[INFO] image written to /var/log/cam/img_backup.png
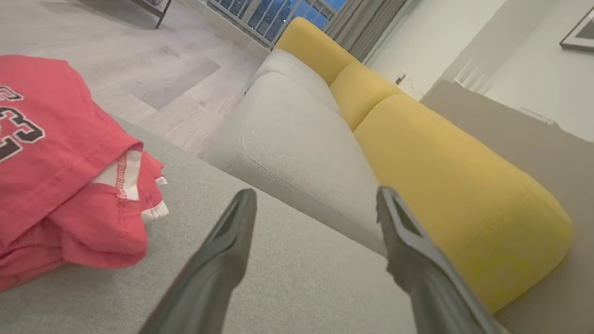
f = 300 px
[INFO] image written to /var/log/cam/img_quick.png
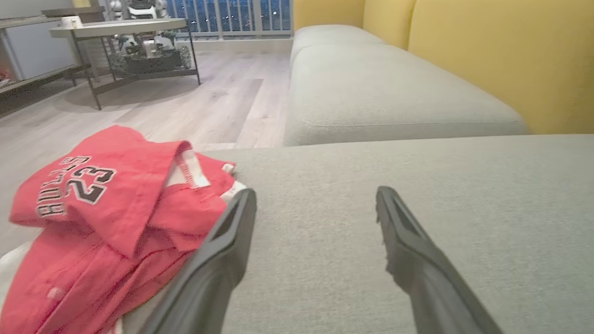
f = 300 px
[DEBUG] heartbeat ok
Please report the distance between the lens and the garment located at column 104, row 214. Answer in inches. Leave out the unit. 9.0
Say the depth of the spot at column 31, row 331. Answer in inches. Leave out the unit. 7.3
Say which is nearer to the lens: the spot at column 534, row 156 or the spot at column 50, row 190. spot at column 50, row 190
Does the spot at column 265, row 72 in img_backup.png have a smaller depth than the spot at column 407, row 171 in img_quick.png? no
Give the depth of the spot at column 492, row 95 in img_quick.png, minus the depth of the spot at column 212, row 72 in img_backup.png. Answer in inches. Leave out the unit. -52.6
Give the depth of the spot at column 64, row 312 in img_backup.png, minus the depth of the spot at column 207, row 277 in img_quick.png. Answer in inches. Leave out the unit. 5.2
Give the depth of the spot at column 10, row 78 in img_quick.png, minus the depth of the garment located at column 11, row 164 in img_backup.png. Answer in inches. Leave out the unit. 68.7
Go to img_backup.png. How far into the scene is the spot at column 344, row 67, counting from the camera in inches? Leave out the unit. 108.4
